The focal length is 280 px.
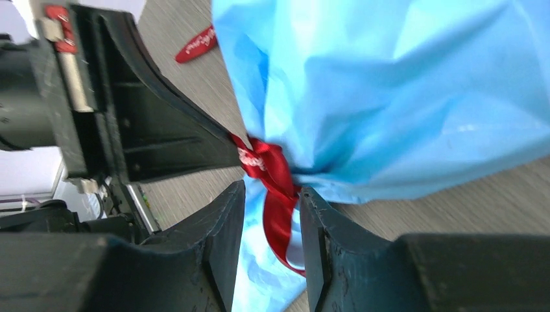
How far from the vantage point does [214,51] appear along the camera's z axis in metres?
0.328

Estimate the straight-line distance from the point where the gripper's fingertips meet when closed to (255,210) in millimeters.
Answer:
59

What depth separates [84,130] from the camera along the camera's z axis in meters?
0.152

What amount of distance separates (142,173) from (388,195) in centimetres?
15.5

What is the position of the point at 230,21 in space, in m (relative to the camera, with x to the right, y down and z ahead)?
(-0.032, -0.095, 0.195)

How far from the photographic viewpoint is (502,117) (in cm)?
11.0

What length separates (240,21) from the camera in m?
0.195

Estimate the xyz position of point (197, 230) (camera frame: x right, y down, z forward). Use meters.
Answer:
(-0.023, 0.021, 0.082)

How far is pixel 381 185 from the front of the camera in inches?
5.82

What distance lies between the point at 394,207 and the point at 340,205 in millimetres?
42

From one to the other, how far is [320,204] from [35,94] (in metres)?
0.154

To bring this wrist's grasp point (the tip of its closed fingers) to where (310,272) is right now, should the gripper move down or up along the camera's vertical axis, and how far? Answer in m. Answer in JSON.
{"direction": "down", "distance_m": 0.021}

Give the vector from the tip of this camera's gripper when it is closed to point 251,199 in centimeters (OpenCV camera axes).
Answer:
(-1.5, 1.4, 5.6)

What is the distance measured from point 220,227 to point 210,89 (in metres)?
0.274

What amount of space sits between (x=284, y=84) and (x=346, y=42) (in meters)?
0.050

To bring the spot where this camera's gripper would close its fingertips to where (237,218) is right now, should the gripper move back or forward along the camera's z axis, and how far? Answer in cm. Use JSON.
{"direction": "back", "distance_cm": 3.4}

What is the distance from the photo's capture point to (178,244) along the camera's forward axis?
6.6cm

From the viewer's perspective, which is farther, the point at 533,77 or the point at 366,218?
the point at 366,218

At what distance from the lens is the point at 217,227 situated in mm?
84

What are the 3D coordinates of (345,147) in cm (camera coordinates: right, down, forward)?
(4.2, -0.6, 17.0)

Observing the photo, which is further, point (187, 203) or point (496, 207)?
point (187, 203)

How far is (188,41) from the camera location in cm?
35.9

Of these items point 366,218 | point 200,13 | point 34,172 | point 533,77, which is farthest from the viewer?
point 34,172

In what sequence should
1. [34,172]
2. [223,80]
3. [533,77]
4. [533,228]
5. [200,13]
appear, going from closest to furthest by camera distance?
[533,77], [533,228], [223,80], [200,13], [34,172]

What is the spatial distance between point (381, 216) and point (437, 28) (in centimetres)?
14.4

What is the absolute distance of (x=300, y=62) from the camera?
5.05 inches

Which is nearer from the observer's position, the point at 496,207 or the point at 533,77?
the point at 533,77
